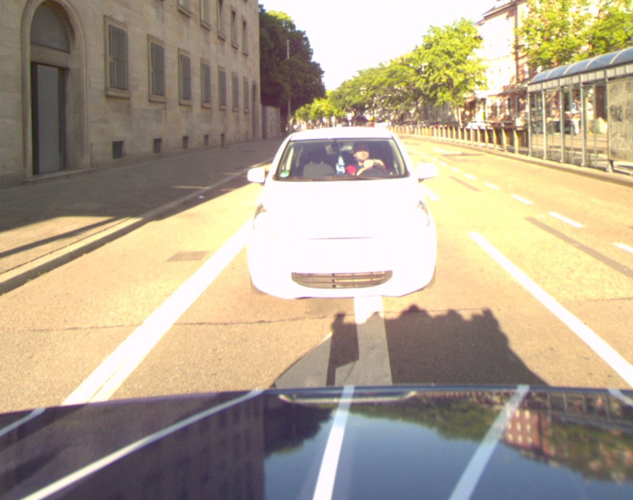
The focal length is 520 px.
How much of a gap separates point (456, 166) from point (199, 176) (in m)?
8.27

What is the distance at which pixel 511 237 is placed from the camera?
7134 mm

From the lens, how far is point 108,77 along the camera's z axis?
1530 cm

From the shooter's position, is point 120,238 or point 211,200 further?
point 211,200

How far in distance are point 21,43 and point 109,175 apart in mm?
4739

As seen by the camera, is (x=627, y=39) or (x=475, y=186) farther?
(x=627, y=39)

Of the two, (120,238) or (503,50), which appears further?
(503,50)

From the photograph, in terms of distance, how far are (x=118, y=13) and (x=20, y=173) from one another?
6769mm

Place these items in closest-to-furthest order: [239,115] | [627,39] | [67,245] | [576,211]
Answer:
[67,245]
[576,211]
[239,115]
[627,39]

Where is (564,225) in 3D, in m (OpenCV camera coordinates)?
(3.72, -0.37, 7.60)

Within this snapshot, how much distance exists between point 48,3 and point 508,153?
16.3 meters

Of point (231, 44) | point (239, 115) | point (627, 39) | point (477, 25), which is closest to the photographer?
point (231, 44)

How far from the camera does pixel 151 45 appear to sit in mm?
18183

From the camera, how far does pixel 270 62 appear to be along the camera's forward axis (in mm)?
48655

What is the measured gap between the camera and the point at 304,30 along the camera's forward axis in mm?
57290

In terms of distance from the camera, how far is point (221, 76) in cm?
2787

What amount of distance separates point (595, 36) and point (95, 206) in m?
40.5

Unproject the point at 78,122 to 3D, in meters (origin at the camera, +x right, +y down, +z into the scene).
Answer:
(-6.49, -3.53, 14.13)

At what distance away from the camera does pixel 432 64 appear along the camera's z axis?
2413 inches

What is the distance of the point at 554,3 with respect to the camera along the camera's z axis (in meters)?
38.9

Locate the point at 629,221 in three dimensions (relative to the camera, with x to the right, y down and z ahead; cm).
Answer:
(479, -43, 768)

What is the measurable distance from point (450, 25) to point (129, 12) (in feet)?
183

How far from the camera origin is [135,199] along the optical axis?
1125 centimetres
